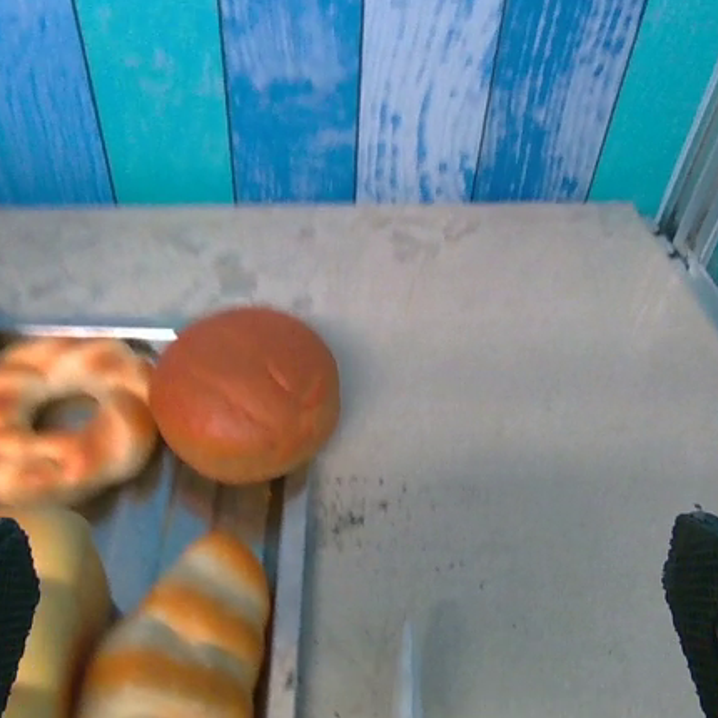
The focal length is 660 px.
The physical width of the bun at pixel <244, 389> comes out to 9 cm.
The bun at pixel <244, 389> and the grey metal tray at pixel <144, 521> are 8 cm apart.
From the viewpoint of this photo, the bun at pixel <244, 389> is 29 cm away.
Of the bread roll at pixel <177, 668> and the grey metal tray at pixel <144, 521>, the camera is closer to the bread roll.
